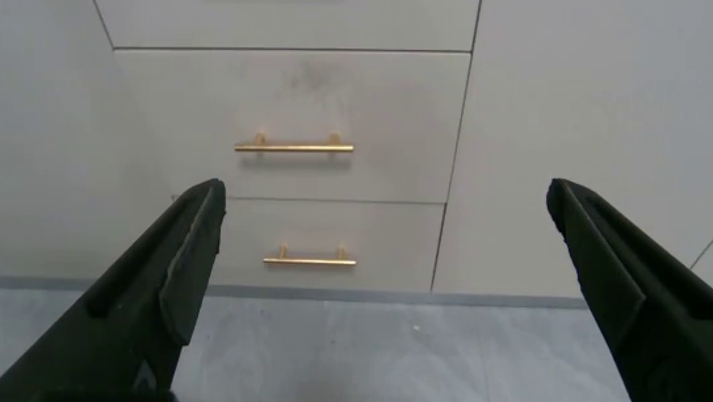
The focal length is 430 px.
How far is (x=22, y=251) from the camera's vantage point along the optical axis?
0.805m

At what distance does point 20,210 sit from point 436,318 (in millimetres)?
760

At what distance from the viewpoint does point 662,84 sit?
48.9cm

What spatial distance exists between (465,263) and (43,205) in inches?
28.16

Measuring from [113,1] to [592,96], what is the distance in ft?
1.798

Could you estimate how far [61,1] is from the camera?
1.491ft

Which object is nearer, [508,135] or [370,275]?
[508,135]

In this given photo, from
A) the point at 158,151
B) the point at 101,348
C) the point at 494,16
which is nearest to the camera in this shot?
the point at 101,348

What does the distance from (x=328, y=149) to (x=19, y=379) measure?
0.489 meters

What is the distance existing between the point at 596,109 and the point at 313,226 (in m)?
0.432

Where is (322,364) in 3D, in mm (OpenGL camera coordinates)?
(-61, -296, -772)

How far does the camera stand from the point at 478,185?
61.2 cm

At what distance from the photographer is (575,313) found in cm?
82.8

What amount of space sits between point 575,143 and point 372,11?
31.5cm

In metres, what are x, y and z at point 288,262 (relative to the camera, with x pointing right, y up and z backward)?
(-0.115, -0.104, -0.729)

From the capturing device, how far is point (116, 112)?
55.5cm

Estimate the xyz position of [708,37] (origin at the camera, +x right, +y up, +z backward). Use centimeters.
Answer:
(37.6, 17.5, -44.9)

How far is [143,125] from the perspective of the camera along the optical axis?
56.6 cm

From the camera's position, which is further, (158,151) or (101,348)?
(158,151)

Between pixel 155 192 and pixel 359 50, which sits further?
pixel 155 192

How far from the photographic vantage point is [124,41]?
48.2 cm

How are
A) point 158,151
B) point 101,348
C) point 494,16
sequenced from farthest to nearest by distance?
point 158,151 → point 494,16 → point 101,348

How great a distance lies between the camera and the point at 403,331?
2.657ft
